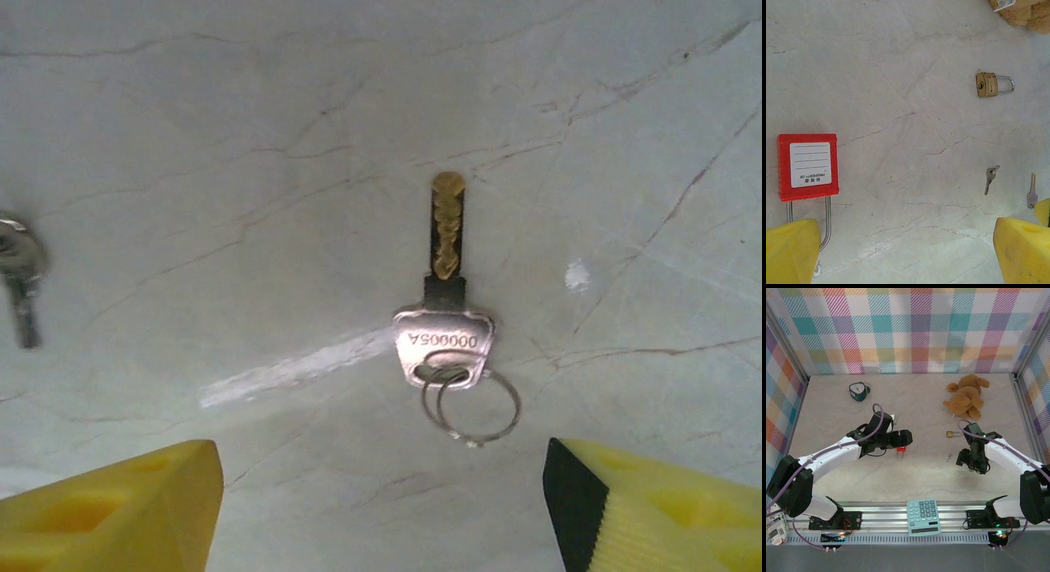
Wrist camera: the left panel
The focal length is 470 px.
Is the key near <442, 319> leftward or rightward of the gripper?
Answer: right
How deep is the key near <442, 319> relative to the fingertips, in the gripper's pointing direction? Round it.
Answer: 3 cm
up or down in the picture so the gripper points at the key near <442, 319>
Answer: up
